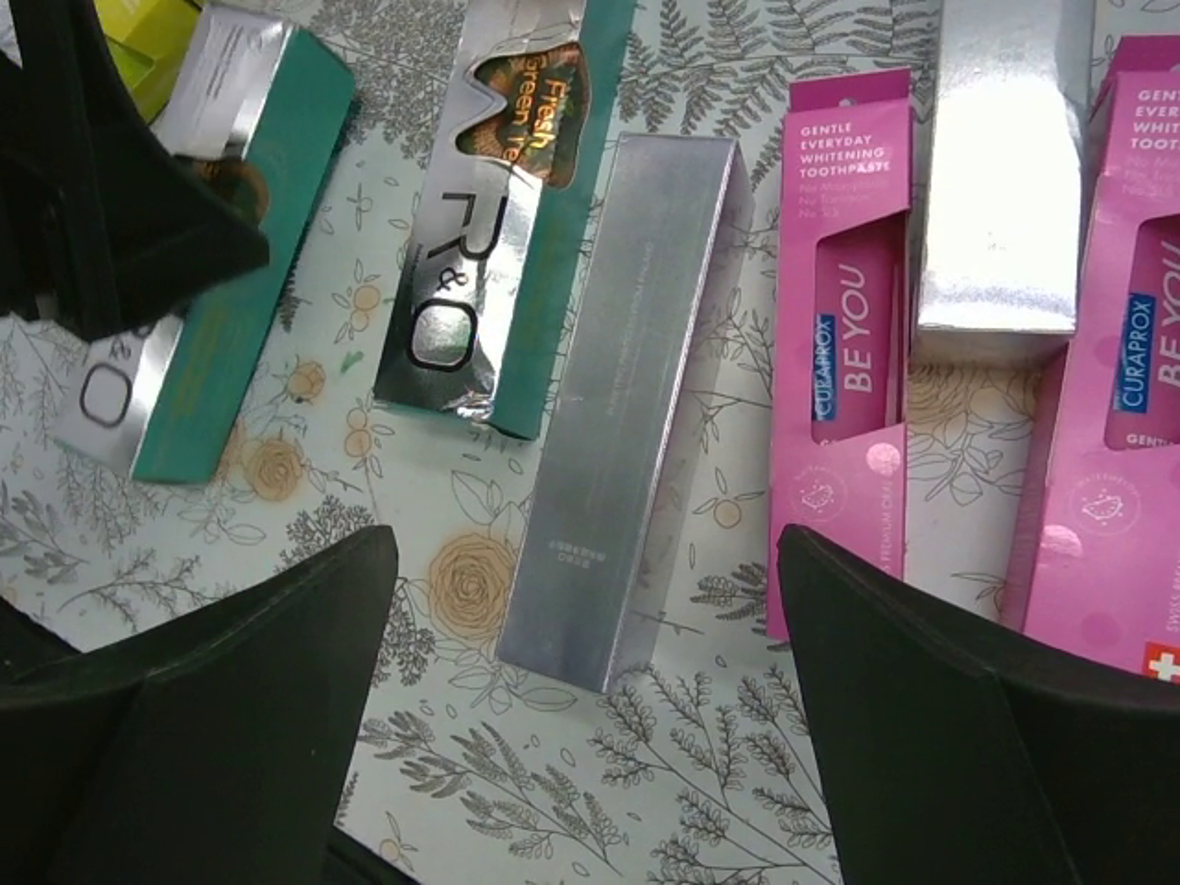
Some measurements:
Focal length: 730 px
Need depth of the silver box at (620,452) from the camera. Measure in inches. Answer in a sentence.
The silver box at (620,452) lies at roughly 8.4 in from the camera.
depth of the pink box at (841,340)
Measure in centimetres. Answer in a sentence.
The z-distance from the camera to the pink box at (841,340) is 21.2 cm.
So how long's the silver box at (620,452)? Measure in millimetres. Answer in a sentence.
Measured along its longest side, the silver box at (620,452) is about 165 mm.
